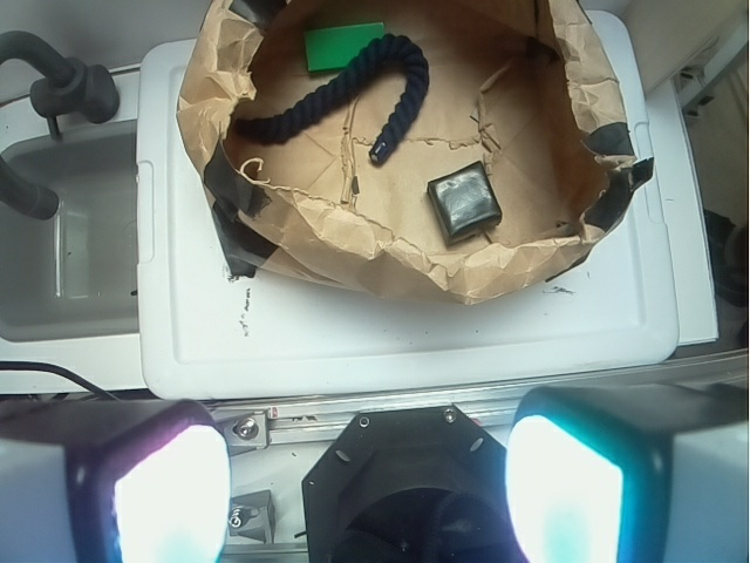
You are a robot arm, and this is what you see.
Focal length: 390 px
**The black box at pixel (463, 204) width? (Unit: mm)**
43 millimeters.

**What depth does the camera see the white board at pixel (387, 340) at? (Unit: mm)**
291 millimeters.

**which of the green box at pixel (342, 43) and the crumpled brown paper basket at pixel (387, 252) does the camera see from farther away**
The green box.

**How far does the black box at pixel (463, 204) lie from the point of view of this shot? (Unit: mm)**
274 millimeters.

